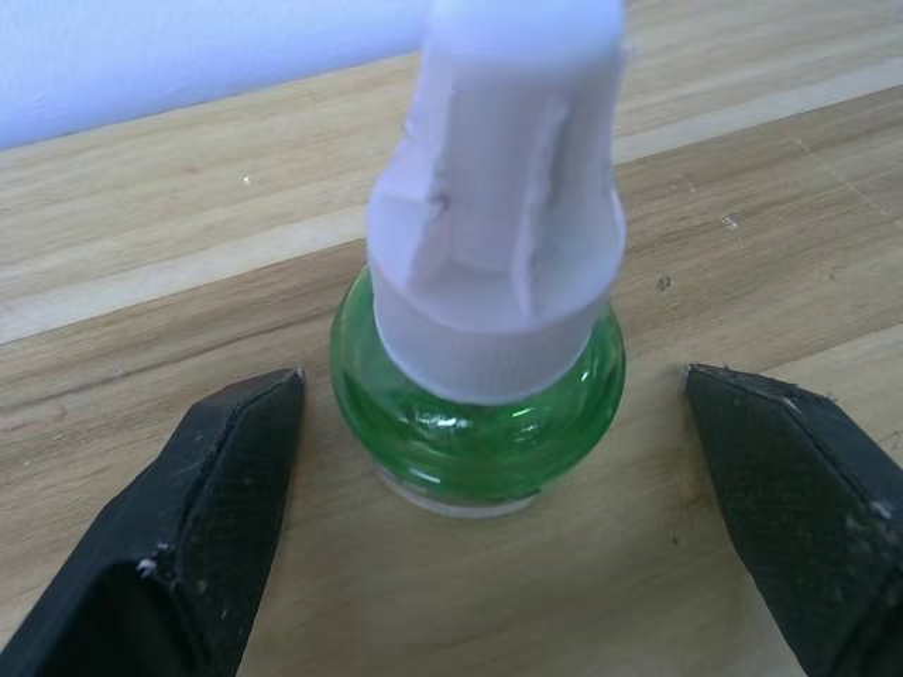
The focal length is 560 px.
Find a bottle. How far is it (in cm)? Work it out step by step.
Position in the image: (477, 344)
Edges: (368, 258), (621, 258)
Span in the image = 621 - 368 = 253 px
True span: about 2.7 cm
Distance = focal length * true span / span in the image = 560 * 2.7 / 253 = 6.0 cm
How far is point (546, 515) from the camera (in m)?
0.095
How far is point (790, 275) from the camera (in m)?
0.118
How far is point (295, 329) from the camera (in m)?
0.112
